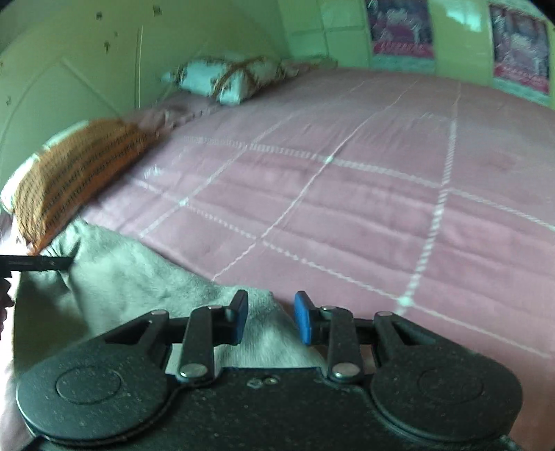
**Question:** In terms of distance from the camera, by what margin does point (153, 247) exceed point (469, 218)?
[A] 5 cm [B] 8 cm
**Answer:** B

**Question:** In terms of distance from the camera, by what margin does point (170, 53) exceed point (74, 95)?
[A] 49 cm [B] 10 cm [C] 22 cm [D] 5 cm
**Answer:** C

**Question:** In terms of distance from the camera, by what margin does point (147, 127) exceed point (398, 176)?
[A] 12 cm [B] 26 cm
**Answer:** B

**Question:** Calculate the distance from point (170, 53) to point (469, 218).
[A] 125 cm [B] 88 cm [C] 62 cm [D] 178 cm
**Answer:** A

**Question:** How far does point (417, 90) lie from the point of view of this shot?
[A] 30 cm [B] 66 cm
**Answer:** B

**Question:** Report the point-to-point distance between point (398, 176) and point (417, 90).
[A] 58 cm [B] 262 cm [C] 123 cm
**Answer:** A

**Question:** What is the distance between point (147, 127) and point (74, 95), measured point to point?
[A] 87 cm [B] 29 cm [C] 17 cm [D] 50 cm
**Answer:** D

